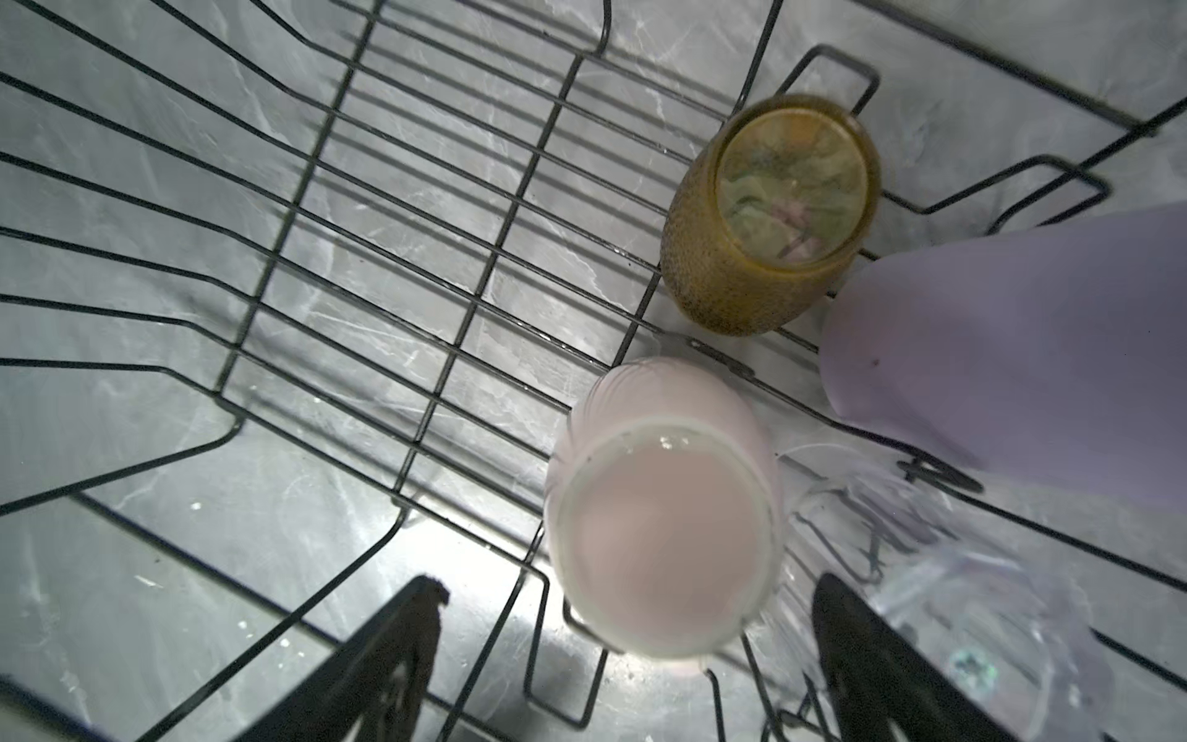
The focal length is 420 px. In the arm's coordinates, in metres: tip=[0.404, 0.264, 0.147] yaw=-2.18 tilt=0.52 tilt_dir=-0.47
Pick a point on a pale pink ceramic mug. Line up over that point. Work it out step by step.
Pale pink ceramic mug: at (661, 485)
Where the gripper would land: (618, 587)
Offset right in the image ≈ 0.011 m
Offset up in the image ≈ 0.022 m
Image right, in the arm's axes = (cos(yaw), sin(yaw)) = (cos(-2.18), sin(-2.18)) = (-0.572, -0.820)
Image up, in the arm's axes = (-sin(yaw), cos(yaw)) = (0.820, -0.572)
Move = offset right · image right + offset up · image up = 0.011 · (-0.572, -0.820) + 0.022 · (0.820, -0.572) = (0.012, -0.022) m
Goal = tip + move = (0.404, 0.264) + (0.012, -0.022) = (0.416, 0.242) m
Length of the move = √(0.012² + (-0.022)²) = 0.025 m
Already lined up (within 0.02 m)? 0.025 ≥ 0.02, so no
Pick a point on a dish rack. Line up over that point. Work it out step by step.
Dish rack: at (785, 717)
Where the gripper would land: (618, 587)
Offset right in the image ≈ 0.079 m
Offset up in the image ≈ -0.124 m
Image right, in the arm's axes = (cos(yaw), sin(yaw)) = (cos(-2.18), sin(-2.18)) = (-0.572, -0.820)
Image up, in the arm's axes = (-sin(yaw), cos(yaw)) = (0.820, -0.572)
Move = offset right · image right + offset up · image up = 0.079 · (-0.572, -0.820) + (-0.124) · (0.820, -0.572) = (-0.147, 0.006) m
Goal = tip + move = (0.404, 0.264) + (-0.147, 0.006) = (0.257, 0.270) m
Length of the move = √((-0.147)² + 0.006²) = 0.147 m
Already lined up (within 0.02 m)? 0.147 ≥ 0.02, so no
